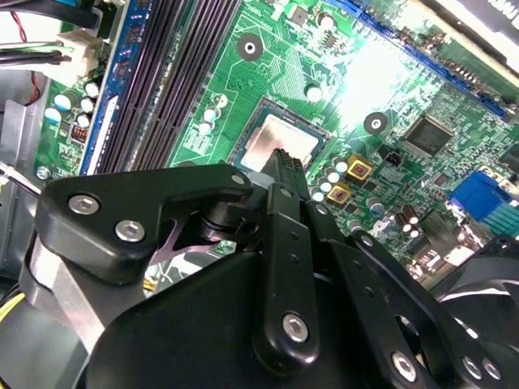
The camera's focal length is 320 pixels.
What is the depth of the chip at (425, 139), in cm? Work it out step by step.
Physical span ~ 1.9 cm
Opposite edges: (416, 153), (438, 123)
Apparent span = sqrt((438 - 416)**2 + (153 - 123)**2) = 37 px
Distance = focal length * physical span / apparent span = 320 * 1.9 / 37 = 16.4 cm
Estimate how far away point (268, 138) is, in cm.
16.9
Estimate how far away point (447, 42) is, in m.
0.090
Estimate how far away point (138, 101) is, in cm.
15.9
